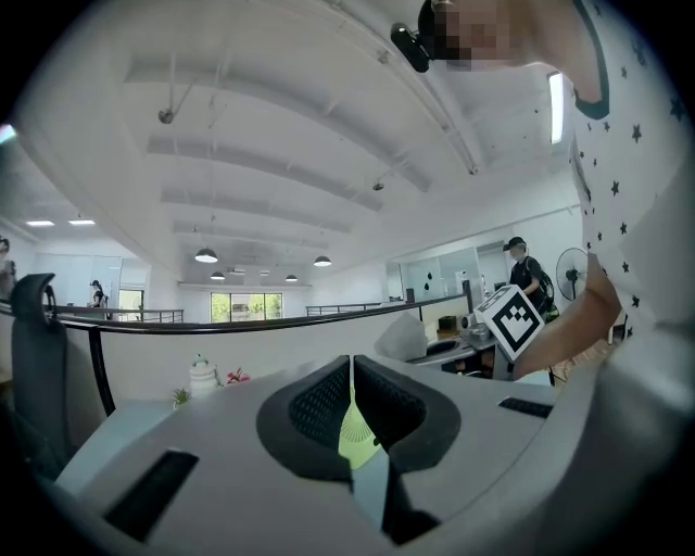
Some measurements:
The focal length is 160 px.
- depth of the spot at pixel [310, 188] (feet): 11.2
- the spot at pixel [464, 244] distance from viewpoint (feet): 13.6
- more distant of the spot at pixel [356, 238] / the spot at pixel [433, 192]: spot at pixel [356, 238]
- viewer distance to the spot at pixel [438, 255] (feet): 16.0
- the spot at pixel [438, 216] depth estimate (feet): 11.0
- depth to the spot at pixel [231, 229] (feet): 13.7
